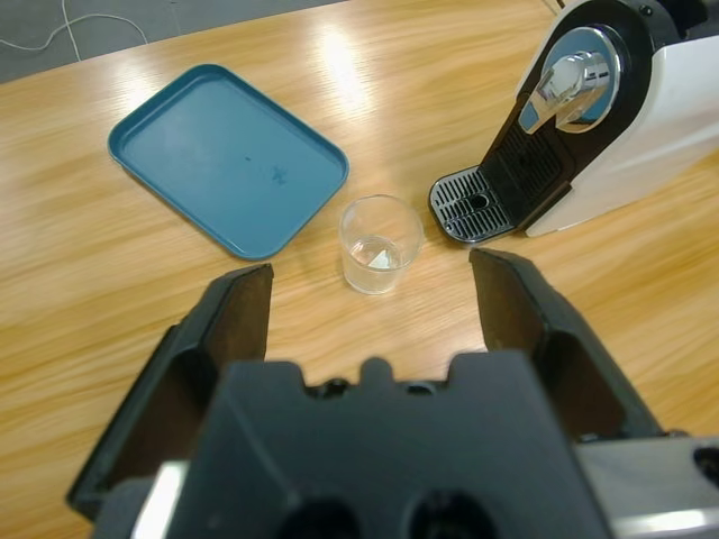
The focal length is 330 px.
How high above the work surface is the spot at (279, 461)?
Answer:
28.3 cm
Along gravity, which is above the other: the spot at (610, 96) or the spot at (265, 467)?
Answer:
the spot at (265, 467)
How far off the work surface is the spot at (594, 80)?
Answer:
18.1 cm
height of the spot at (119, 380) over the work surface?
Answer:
0.0 cm
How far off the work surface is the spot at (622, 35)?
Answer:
20.4 cm
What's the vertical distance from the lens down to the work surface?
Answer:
33.4 cm
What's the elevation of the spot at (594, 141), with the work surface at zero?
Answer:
14.8 cm
